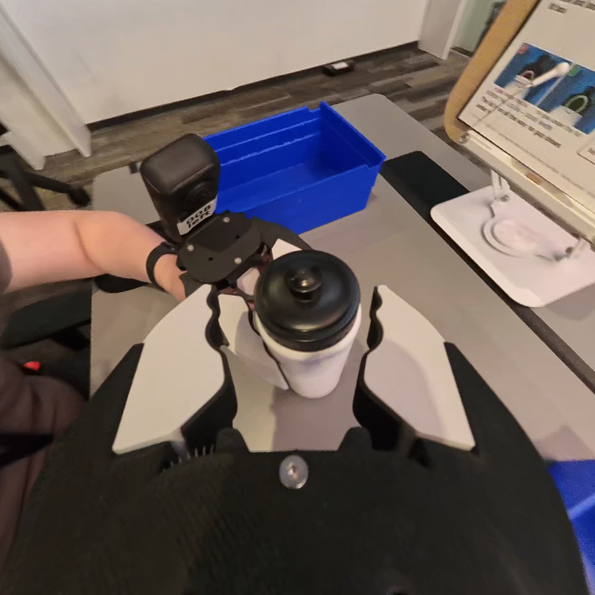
From where this photo was taken, how far away is the surface at <45, 445>?
=> 32.7 cm
Which object has the greater depth, the surface at <253, 19> or the surface at <263, 376>?
=> The surface at <253, 19>
Report the point-to-point distance between the surface at <45, 445> and the surface at <253, 19>.
=> 301.3 cm
Give me the depth of the surface at <212, 329>.
=> 9.7 cm
Distance of the surface at <458, 362> from the lens?
=> 8.0 cm
How far back from the lens is the surface at <100, 110>?
=> 210.6 cm
